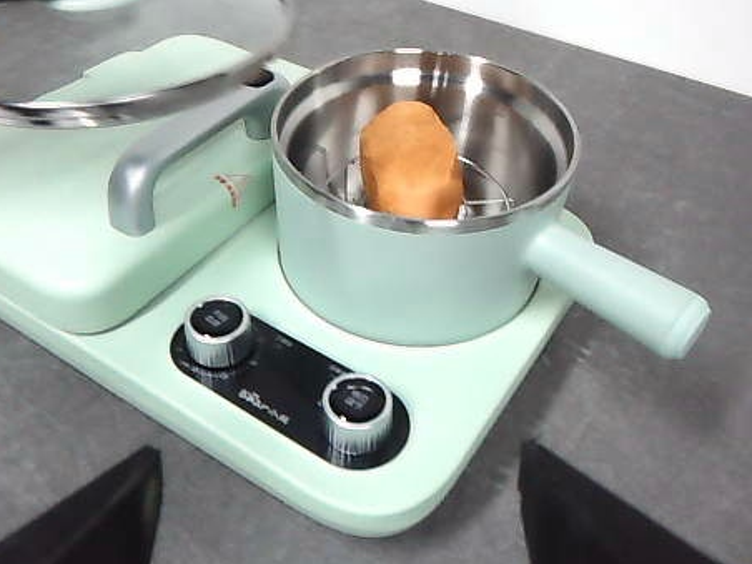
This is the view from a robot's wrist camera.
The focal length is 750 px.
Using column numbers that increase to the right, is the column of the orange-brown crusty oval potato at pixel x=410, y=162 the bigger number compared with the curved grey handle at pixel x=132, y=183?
Yes.
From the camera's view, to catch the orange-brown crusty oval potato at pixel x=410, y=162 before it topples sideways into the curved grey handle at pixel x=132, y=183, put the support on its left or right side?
Left.
